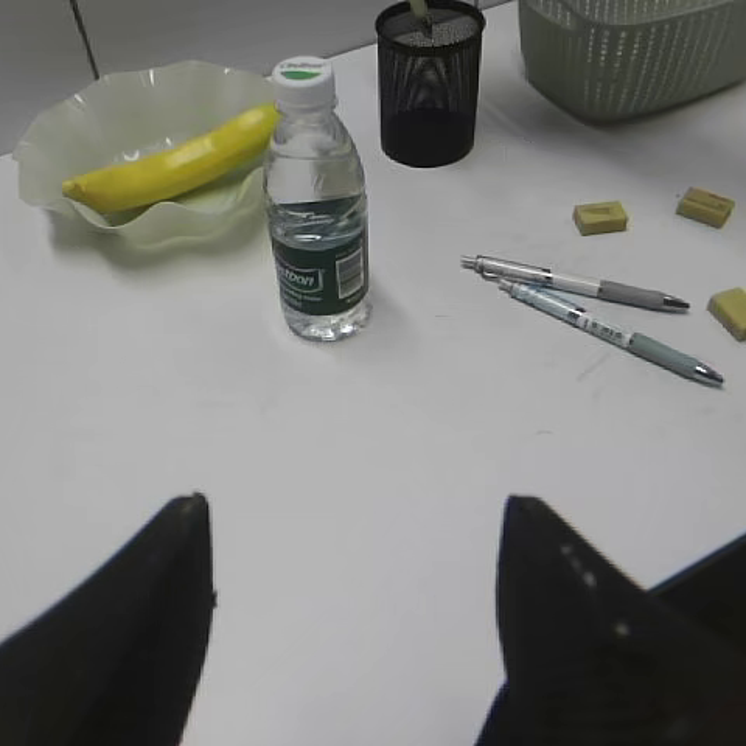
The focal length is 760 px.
Would sliding the bottle near (313, 171) a little leftward in the image bring it nearer to the yellow eraser near (734, 310)?
No
If a pointer moved straight across the picture from left to right, would it pass the small olive-yellow eraser near (700, 205) before the bottle near (313, 171)?
No
If a horizontal line swept down the image from its top edge, which would it touch first, the bottle near (313, 171) or the yellow eraser near (734, 310)?
The bottle
